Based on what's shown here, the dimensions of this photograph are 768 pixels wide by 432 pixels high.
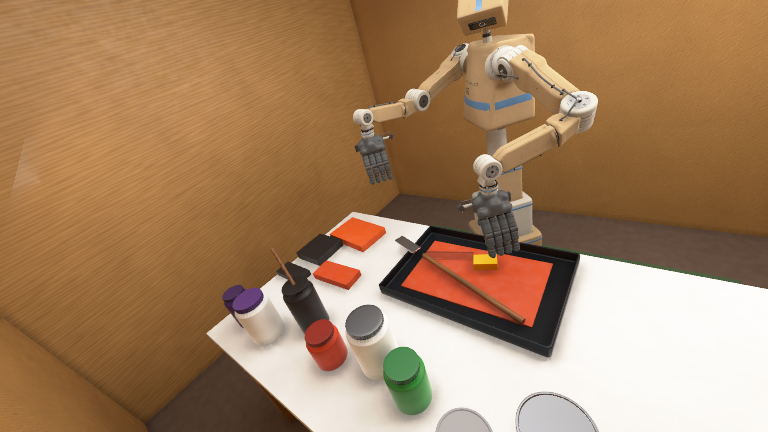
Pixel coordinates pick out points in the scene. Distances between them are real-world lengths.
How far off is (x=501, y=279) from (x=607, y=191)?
5.738 ft

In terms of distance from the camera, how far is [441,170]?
3.102m

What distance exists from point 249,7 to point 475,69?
1645 mm

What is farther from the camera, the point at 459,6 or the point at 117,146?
the point at 117,146

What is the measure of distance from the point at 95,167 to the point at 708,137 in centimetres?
343.3

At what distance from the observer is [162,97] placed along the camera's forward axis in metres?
1.737

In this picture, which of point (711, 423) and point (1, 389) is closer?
point (711, 423)

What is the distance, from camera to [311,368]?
41.32 inches

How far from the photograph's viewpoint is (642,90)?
73.49 inches

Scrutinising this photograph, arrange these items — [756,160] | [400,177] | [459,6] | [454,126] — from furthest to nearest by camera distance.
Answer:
[400,177], [454,126], [756,160], [459,6]

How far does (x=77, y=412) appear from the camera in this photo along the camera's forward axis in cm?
128.4

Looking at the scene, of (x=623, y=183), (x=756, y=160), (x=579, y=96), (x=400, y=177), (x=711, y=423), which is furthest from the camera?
(x=400, y=177)

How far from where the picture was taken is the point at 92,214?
1578mm

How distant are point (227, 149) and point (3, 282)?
1.212m

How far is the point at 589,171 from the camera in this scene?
2293 mm

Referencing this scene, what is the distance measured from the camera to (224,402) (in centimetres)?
188.7

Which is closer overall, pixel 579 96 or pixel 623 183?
pixel 579 96

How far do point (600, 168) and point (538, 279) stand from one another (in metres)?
1.643

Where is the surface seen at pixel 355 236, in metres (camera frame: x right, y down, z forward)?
(-0.151, 0.109, 1.610)

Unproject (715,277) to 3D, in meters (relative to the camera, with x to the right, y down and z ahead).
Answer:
(1.914, 0.355, 1.753)

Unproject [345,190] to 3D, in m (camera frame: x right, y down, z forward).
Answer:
(-0.375, -0.248, 2.957)

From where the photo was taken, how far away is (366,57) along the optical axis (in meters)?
2.890

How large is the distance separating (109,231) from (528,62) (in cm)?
216.5
